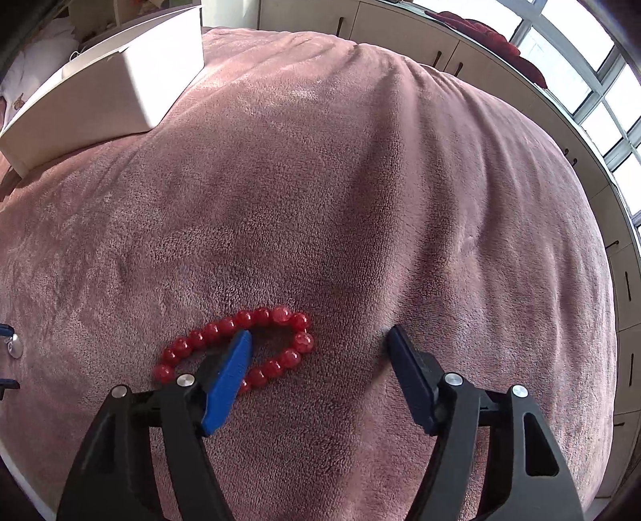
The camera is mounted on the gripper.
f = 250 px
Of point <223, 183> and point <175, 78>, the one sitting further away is point <175, 78>.
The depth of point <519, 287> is 138mm.
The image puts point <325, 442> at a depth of 90mm.
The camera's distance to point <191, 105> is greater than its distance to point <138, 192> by 48mm.
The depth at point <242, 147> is 149mm.
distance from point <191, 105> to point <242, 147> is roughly 105mm
